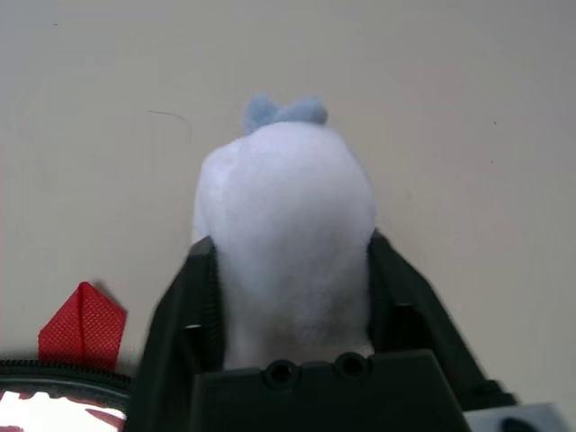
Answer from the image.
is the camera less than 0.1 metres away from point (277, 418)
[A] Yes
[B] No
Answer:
[A]
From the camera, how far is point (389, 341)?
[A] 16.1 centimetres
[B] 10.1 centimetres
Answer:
[B]
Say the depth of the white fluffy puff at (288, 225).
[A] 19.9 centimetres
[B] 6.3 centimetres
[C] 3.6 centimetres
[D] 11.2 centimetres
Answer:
[D]
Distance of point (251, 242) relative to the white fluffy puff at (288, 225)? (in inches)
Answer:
0.5 inches
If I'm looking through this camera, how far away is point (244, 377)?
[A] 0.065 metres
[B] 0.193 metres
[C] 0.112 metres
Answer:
[A]
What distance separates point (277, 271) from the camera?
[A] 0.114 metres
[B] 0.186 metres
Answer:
[A]
